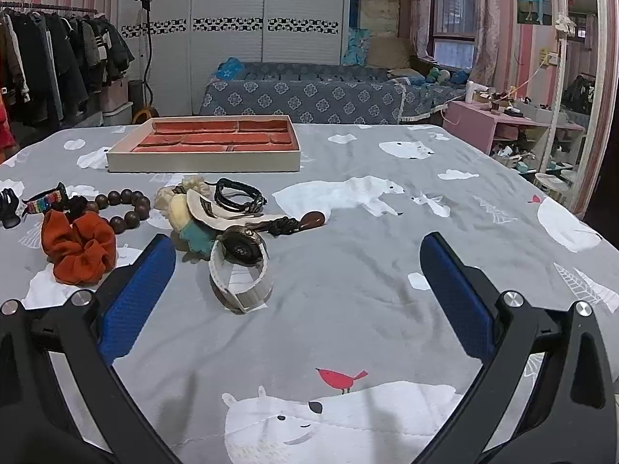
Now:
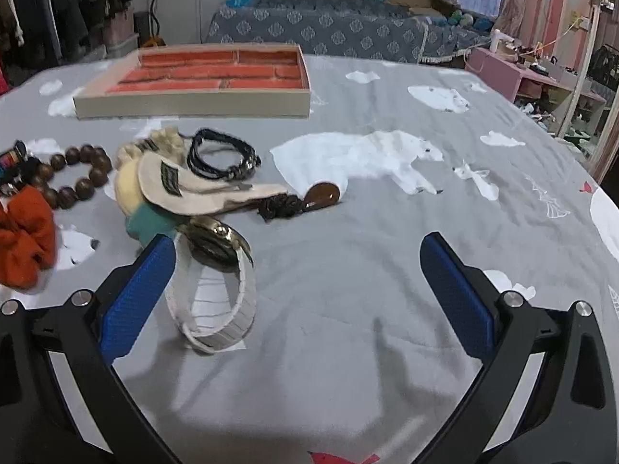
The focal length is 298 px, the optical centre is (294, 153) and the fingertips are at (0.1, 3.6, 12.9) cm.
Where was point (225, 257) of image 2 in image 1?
[249, 256]
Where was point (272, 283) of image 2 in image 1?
[282, 270]
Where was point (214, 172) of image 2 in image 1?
[235, 206]
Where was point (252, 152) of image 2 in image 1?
[259, 194]
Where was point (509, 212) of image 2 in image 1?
[459, 222]
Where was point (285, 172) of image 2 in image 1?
[285, 207]
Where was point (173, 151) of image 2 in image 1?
[202, 193]
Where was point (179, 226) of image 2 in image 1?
[217, 236]
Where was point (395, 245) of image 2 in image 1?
[368, 245]
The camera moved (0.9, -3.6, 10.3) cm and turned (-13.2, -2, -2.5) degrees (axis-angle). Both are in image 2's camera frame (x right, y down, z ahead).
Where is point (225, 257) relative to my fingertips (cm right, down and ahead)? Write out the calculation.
Match in image 1: (249, 256)
Lens distortion: small
Corrected for the turn = (249, 256) rotated by (13.2, 2, 2.5) degrees = (259, 182)
Disparity in y = 182 - 257 = -75 px
Pixels from centre = 182 - 153 = 29 px
Depth = (focal length * move down - pixels from centre * move ahead) / disparity = (298 * (-3.6) - 29 * 10.3) / (-75) = (-1072.8 - 298.7) / (-75) = -1371.5 / (-75) = 18.3 cm
Right of the camera: about -4.6 cm
Down from the camera: about 6.8 cm
From the fingertips = (right, down, depth) - fingertips = (-4.6, 6.8, 18.3) - (0.1, 3.6, 12.9) = (-4.7, 3.2, 5.4) cm
Is that point where the fingertips would close? no
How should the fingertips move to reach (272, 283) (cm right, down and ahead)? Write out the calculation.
Match in image 1: (282, 270)
Lens distortion: small
Corrected for the turn = (282, 270) rotated by (13.2, 2, 2.5) degrees = (290, 196)
Disparity in y = 196 - 283 = -87 px
Pixels from centre = 196 - 153 = 43 px
Depth = (focal length * move down - pixels from centre * move ahead) / disparity = (298 * (-3.6) - 43 * 10.3) / (-87) = (-1072.8 - 442.9) / (-87) = -1515.7 / (-87) = 17.4 cm
Right of the camera: about -1.4 cm
Down from the camera: about 8.2 cm
From the fingertips = (right, down, depth) - fingertips = (-1.4, 8.2, 17.4) - (0.1, 3.6, 12.9) = (-1.5, 4.6, 4.5) cm
Is that point where the fingertips would close? no
